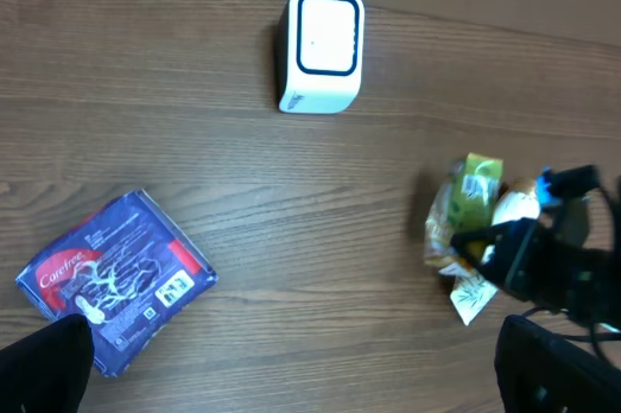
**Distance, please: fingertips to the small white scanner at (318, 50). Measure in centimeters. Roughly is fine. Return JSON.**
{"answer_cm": 38}

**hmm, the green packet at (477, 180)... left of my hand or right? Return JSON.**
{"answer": "right"}

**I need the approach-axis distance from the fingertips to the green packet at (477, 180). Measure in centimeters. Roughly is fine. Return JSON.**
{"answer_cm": 32}

